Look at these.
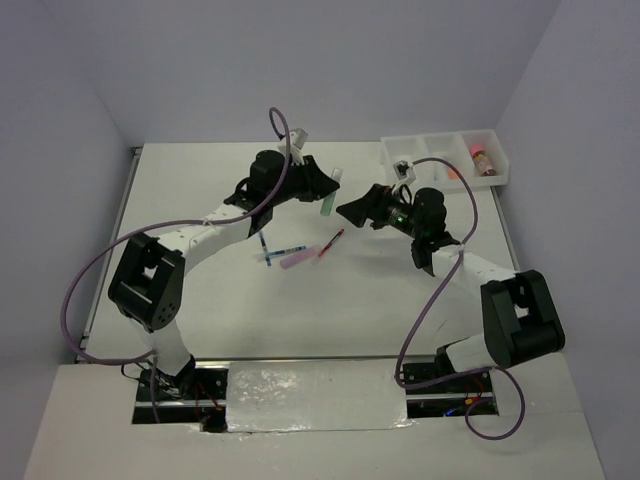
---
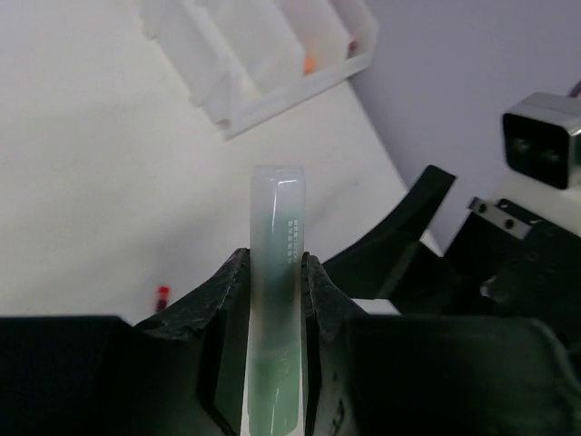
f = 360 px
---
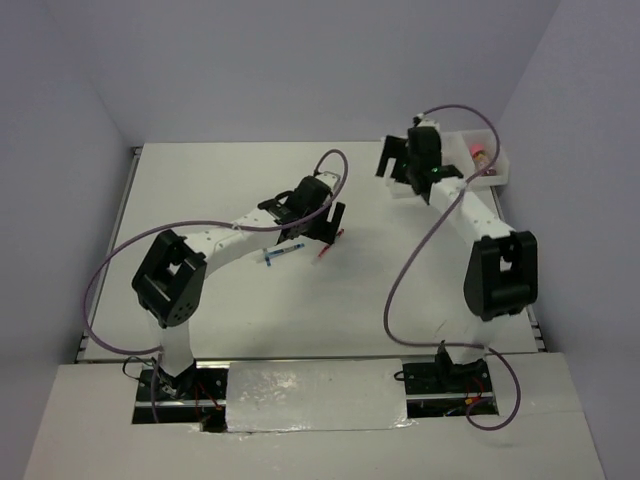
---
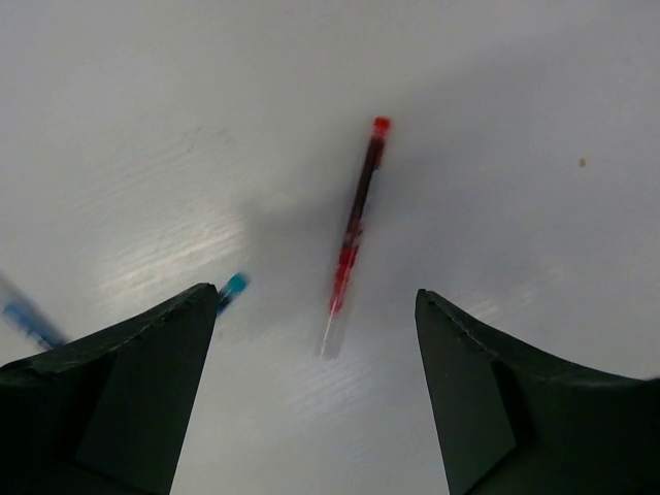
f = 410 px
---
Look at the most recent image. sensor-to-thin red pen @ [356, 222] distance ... 23.0 centimetres
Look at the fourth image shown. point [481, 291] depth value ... 24.6 centimetres
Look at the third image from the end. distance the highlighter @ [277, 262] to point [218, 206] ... 26.2 centimetres
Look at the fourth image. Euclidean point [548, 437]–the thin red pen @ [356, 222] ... 17.7 centimetres
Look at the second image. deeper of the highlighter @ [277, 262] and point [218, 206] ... point [218, 206]
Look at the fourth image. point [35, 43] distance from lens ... 21.2 centimetres
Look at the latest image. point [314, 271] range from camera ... 23.7 centimetres
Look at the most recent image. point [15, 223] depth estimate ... 22.3 centimetres
